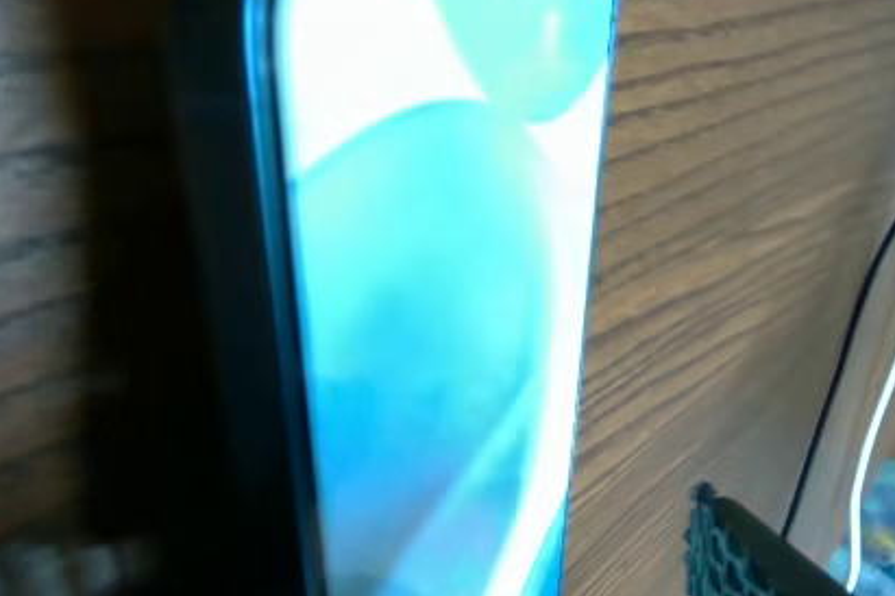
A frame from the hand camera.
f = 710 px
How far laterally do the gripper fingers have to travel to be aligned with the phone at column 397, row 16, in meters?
left by 0.009
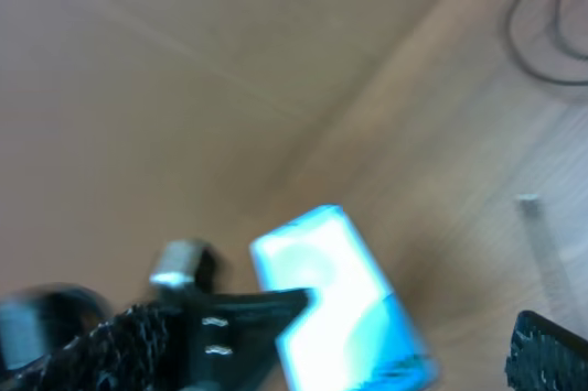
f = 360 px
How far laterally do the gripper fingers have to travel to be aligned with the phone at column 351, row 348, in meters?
right by 0.007
